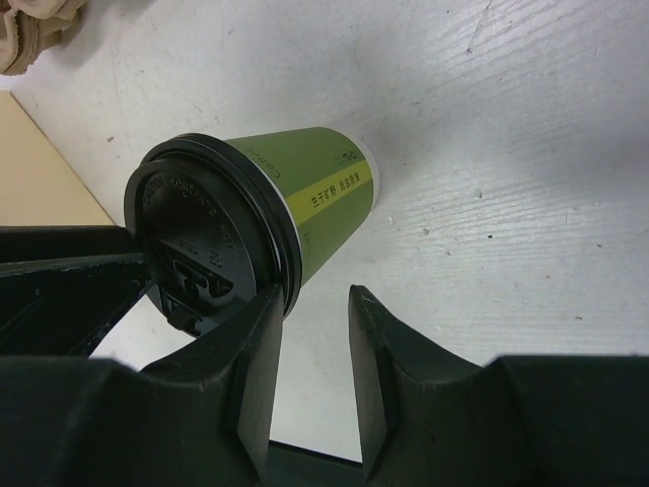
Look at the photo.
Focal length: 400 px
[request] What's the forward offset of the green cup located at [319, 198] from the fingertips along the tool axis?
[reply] 40 mm.
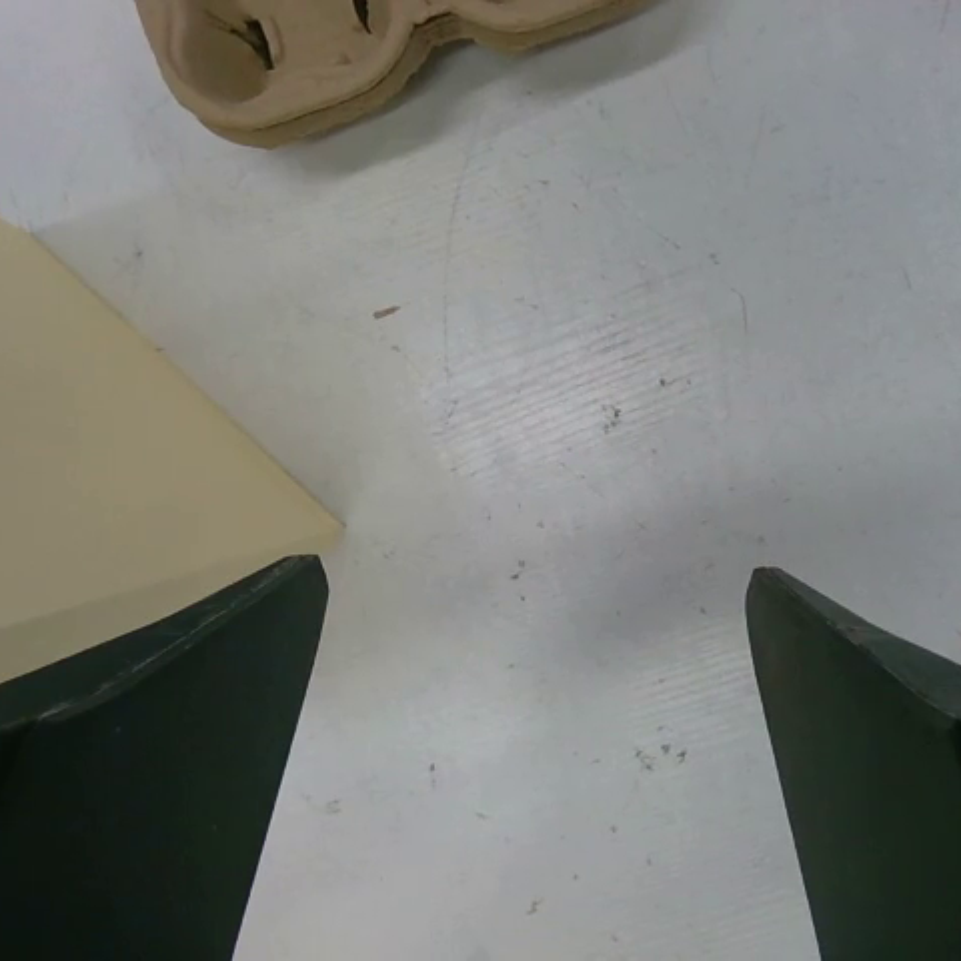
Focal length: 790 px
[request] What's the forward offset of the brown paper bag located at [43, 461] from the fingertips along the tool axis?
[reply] 65 mm.
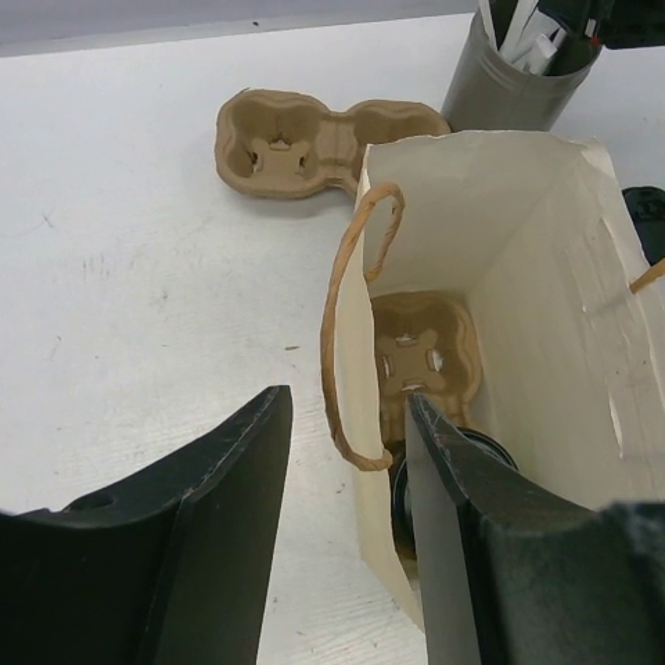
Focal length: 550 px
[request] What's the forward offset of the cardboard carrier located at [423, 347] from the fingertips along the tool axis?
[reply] 228 mm.
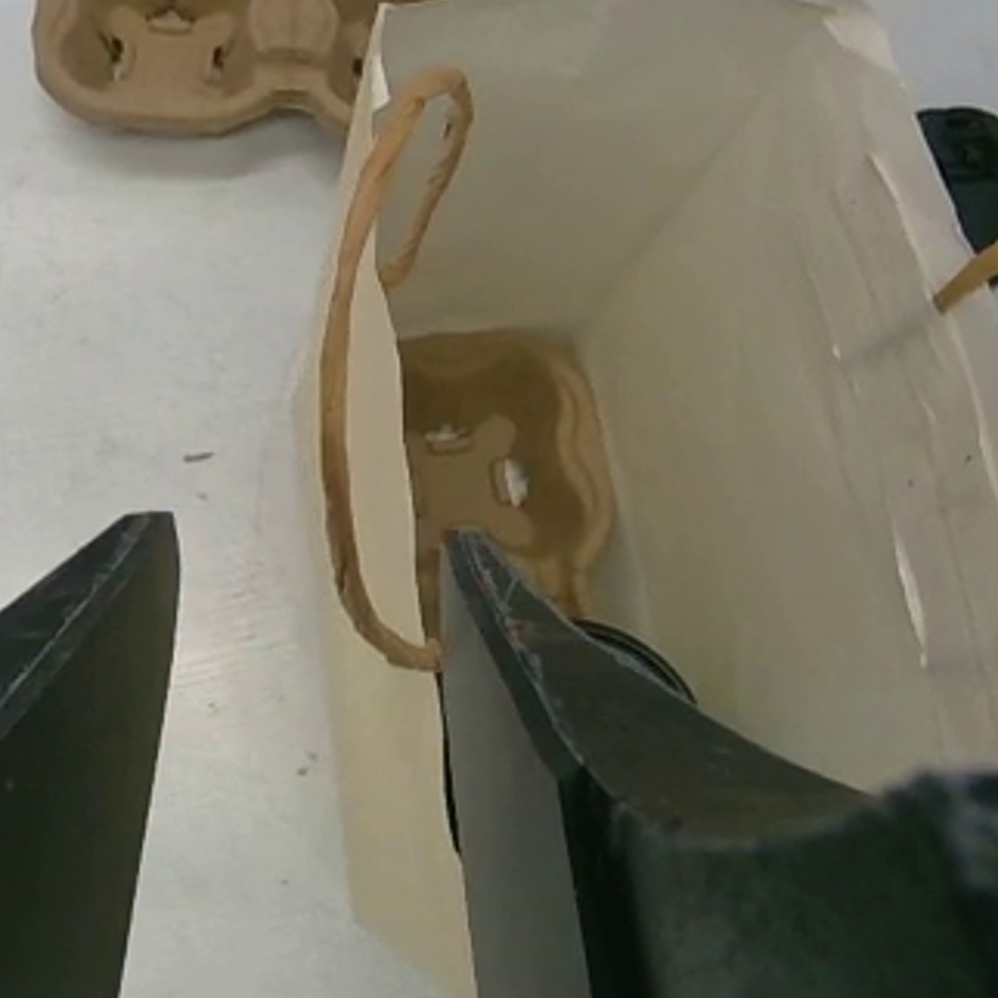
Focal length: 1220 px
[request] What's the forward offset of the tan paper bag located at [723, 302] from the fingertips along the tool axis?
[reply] 174 mm.
